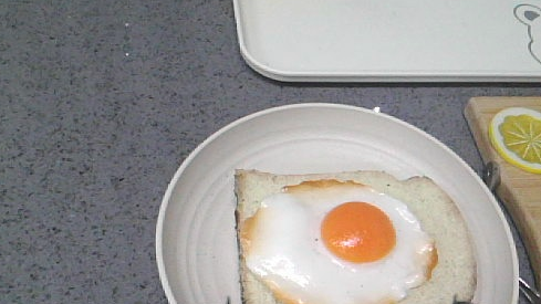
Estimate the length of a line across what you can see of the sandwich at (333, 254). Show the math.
True size: about 13.5 cm
Opposite edges: (239, 261), (473, 246)
Size in the image = sqrt((473 - 239)^2 + (261 - 246)^2) = 234 px
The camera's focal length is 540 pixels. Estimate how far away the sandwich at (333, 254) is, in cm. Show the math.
Distance = focal length * true size / size in the image = 540 * 13.5 / 234 = 31.2 cm
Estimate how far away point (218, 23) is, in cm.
42.2
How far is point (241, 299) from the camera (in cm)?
29.0
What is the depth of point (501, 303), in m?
0.30
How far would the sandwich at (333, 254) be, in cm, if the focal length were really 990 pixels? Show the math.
Distance = focal length * true size / size in the image = 990 * 13.5 / 234 = 57.1 cm
